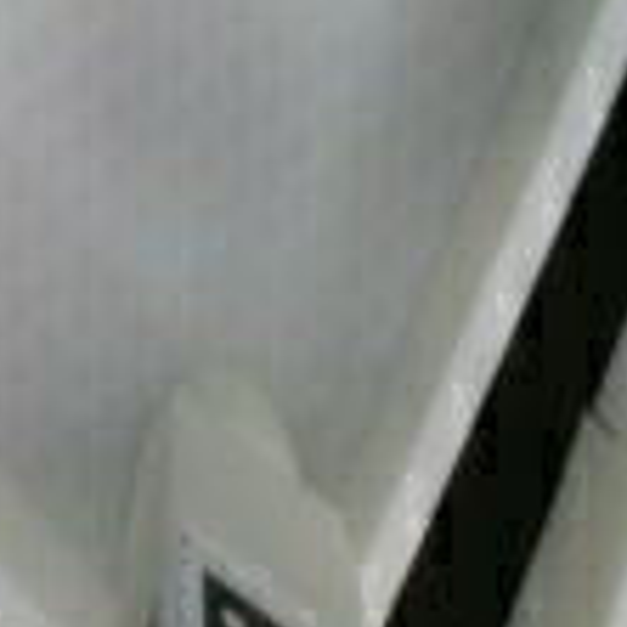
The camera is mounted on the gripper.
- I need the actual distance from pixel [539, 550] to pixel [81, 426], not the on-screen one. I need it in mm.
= 91
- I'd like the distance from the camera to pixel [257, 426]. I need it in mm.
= 163
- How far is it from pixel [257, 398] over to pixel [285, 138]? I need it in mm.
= 28
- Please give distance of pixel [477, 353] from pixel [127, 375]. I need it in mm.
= 65
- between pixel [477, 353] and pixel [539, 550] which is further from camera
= pixel [539, 550]
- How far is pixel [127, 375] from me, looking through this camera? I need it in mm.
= 167
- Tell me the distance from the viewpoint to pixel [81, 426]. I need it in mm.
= 166
